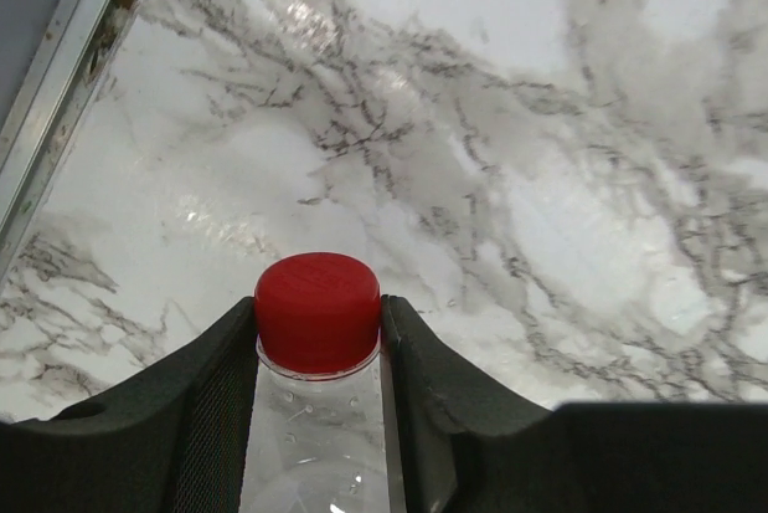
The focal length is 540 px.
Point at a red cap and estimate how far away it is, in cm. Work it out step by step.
Pixel: (317, 293)
Edge pixels: (317, 252), (317, 374)
Size in pixels = 374 - 252 = 122 px
Real size ≈ 3.1 cm
Depth = focal length × real size / size in pixels = 540 × 3.1 / 122 = 13.7 cm
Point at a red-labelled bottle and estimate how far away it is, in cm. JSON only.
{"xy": [313, 480], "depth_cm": 25.6}
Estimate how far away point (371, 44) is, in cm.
19.8
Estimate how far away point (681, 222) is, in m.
0.219
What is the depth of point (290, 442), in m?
0.249
